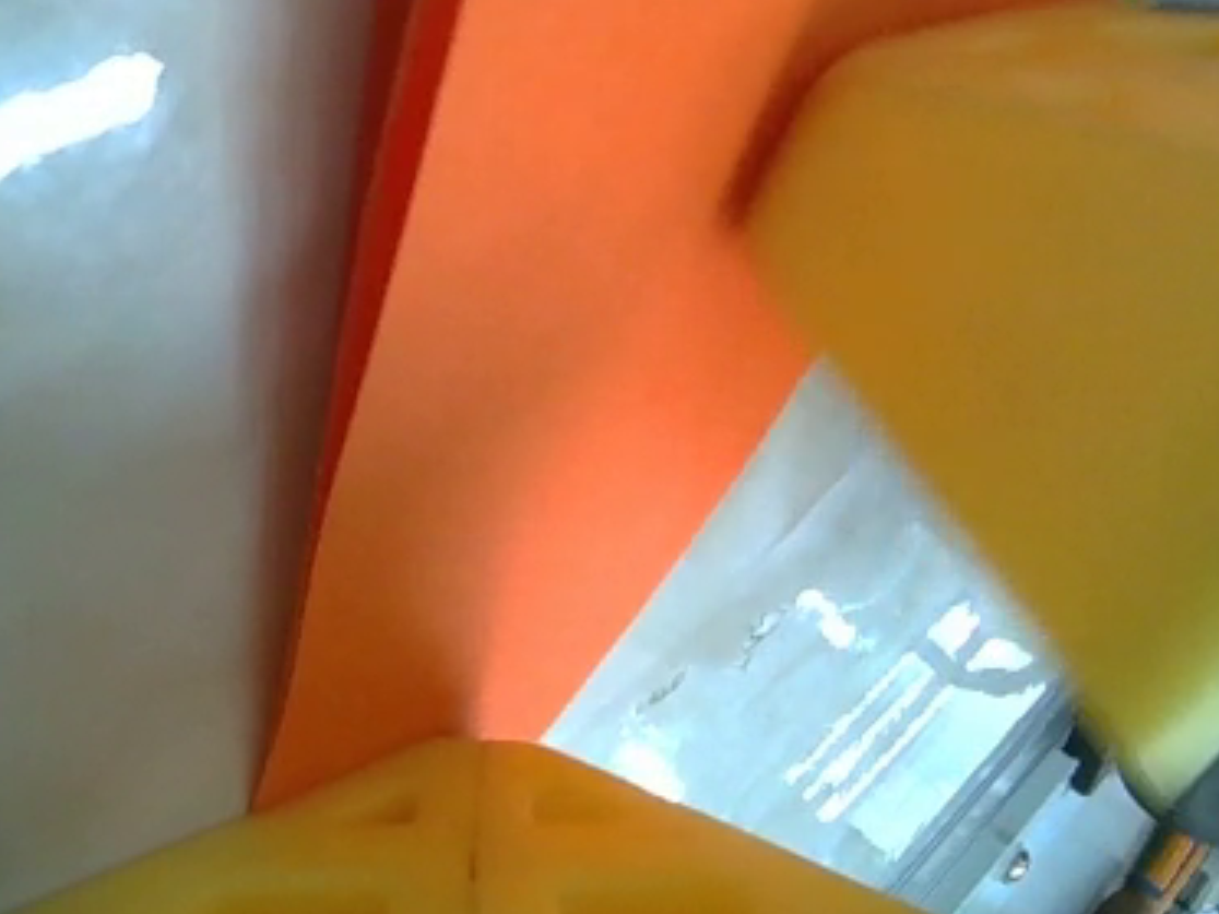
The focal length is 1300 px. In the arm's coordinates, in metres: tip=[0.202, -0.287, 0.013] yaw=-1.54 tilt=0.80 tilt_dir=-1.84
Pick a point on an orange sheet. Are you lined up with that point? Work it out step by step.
Orange sheet: pixel (565, 371)
Spot straight below the gripper: (454, 789)
Offset right in the picture ≈ 0.007 m
Offset up in the picture ≈ 0.037 m
Picture right, in the arm's axes = (cos(yaw), sin(yaw)) = (cos(-1.54), sin(-1.54)) = (0.031, -1.000)
Picture up, in the arm's axes = (-sin(yaw), cos(yaw)) = (1.000, 0.031)
Move = offset right * picture right + offset up * picture up = 0.007 * (0.031, -1.000) + 0.037 * (1.000, 0.031) = (0.037, -0.006) m
New position = tip + move = (0.202, -0.287) + (0.037, -0.006) = (0.239, -0.293) m
Length of the move = sqrt(0.037^2 + (-0.006)^2) = 0.037 m
Lined up (within 0.02 m)? 0.037 >= 0.02, so no
